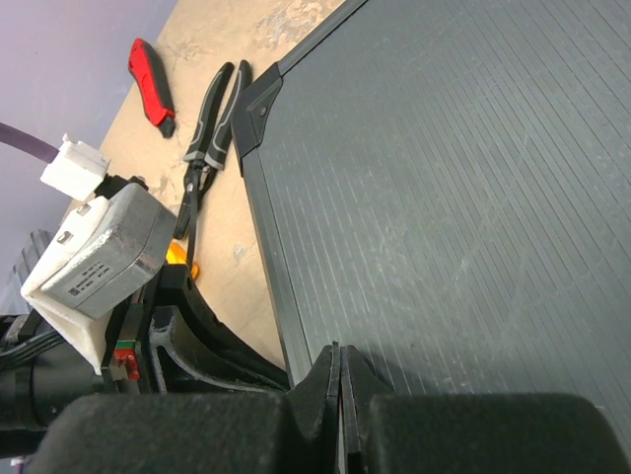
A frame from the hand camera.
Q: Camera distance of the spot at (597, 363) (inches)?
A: about 4.3in
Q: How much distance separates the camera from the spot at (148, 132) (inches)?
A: about 20.1in
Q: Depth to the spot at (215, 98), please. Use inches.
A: about 16.7in
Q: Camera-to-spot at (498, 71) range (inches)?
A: about 5.9in
